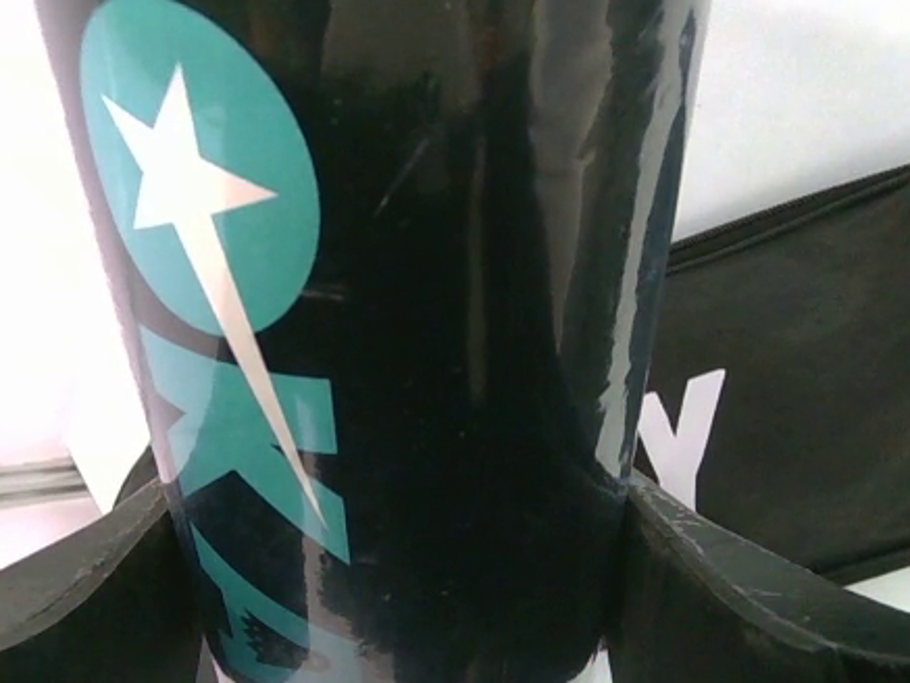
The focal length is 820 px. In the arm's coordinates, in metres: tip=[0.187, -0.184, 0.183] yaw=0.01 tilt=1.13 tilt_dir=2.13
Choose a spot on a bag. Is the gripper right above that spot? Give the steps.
Bag: pixel (863, 396)
Where the gripper would land: (790, 430)
Error right in the image: about 0.022 m
Error up in the image: about 0.012 m
Image right, in the arm's axes = (cos(yaw), sin(yaw)) = (cos(0.01), sin(0.01)) = (1.000, 0.010)
Image up, in the arm's axes = (-sin(yaw), cos(yaw)) = (-0.010, 1.000)
Move = error right * image right + error up * image up = 0.022 * (1.000, 0.010) + 0.012 * (-0.010, 1.000) = (0.022, 0.012) m
Goal = tip + move = (0.187, -0.184) + (0.022, 0.012) = (0.209, -0.172) m
Length of the move = sqrt(0.022^2 + 0.012^2) = 0.025 m
Lined up (within 0.02 m)? 0.025 >= 0.02, so no
